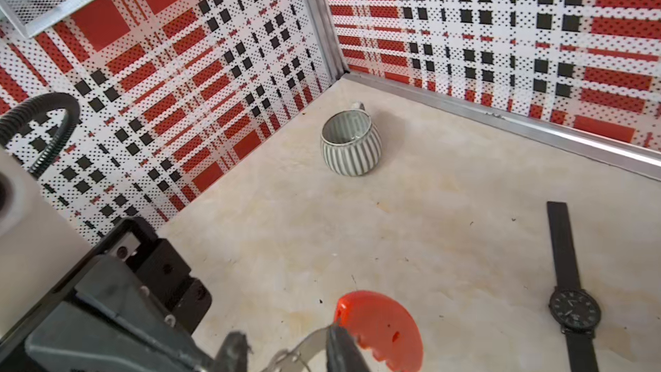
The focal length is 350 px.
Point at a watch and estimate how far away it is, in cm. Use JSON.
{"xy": [572, 306], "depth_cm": 34.9}
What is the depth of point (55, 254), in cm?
16.5
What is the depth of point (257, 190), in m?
0.663
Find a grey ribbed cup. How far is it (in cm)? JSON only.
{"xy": [353, 162], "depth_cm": 55.7}
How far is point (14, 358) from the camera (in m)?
0.138
